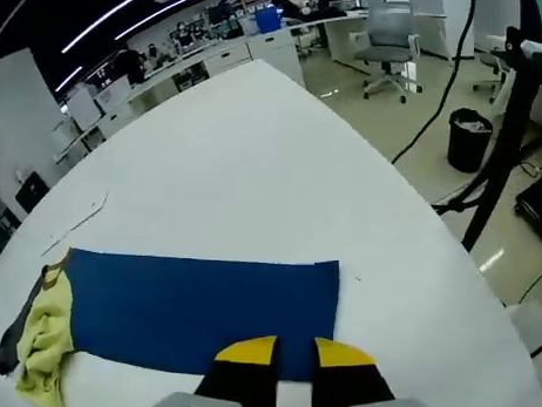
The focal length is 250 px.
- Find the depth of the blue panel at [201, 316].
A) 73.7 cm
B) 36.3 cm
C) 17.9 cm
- C)
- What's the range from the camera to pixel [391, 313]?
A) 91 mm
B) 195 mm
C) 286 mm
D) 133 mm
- D)
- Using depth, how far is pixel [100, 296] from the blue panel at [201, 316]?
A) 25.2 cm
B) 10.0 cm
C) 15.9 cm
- C)
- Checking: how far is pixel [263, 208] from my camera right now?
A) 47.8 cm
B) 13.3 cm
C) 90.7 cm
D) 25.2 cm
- D)
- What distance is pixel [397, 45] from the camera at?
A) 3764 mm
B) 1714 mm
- B)
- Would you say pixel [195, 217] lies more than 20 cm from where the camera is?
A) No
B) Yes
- B)
